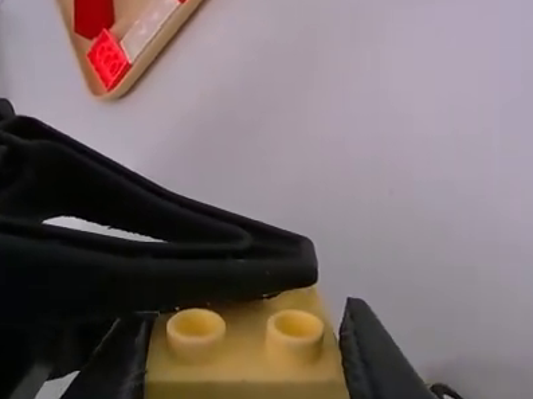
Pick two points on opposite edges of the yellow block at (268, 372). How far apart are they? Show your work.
Actual size ≈ 2.9 cm
Opposite edges: (147, 372), (343, 372)
Size in pixels = 343 - 147 = 196 px
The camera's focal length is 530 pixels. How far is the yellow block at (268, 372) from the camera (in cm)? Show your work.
Distance from the camera = focal length · actual size / size in pixels = 530 · 2.9 / 196 = 7.8 cm
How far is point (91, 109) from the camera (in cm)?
46.4
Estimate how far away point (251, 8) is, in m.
0.366
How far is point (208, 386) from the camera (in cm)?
7.6
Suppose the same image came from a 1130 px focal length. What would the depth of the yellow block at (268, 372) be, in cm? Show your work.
Distance from the camera = focal length · actual size / size in pixels = 1130 · 2.9 / 196 = 16.7 cm
